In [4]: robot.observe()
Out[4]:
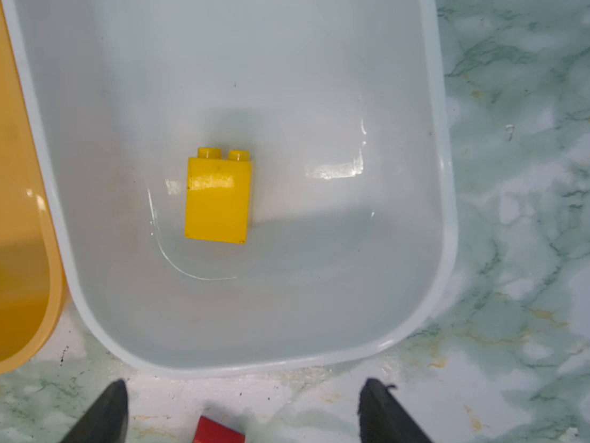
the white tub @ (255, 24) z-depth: 19 cm
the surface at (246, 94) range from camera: 19 cm
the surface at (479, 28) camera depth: 20 cm
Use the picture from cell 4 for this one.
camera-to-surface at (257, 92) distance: 19 cm
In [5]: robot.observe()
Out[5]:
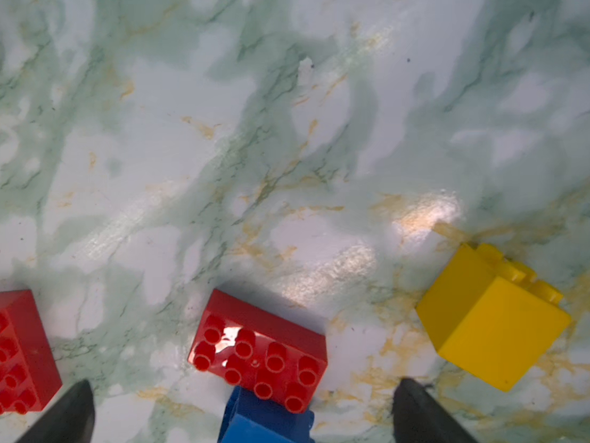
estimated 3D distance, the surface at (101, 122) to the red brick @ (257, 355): 13 cm
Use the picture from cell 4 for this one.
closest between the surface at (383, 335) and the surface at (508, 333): the surface at (383, 335)
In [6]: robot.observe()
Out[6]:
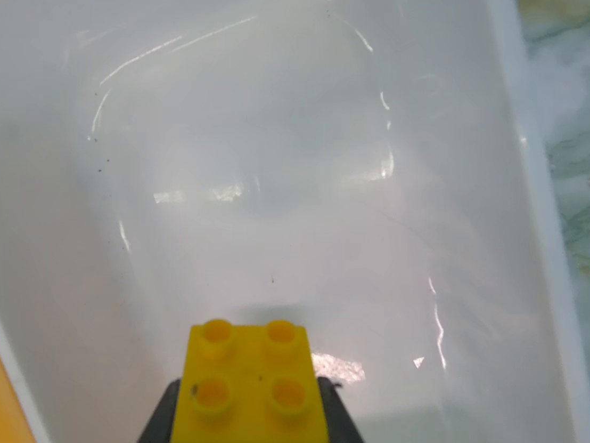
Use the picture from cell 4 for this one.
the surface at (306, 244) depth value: 21 cm
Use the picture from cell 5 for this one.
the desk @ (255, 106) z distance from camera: 16 cm
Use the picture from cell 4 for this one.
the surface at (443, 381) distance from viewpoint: 23 cm
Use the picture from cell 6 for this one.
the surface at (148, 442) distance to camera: 7 cm
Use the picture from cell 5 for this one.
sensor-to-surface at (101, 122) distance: 16 cm
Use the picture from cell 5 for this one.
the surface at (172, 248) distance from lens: 18 cm
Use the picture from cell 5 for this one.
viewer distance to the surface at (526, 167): 17 cm
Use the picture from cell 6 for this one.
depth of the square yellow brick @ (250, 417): 7 cm
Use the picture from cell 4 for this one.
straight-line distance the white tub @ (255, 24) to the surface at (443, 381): 22 cm
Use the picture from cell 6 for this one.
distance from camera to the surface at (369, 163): 15 cm
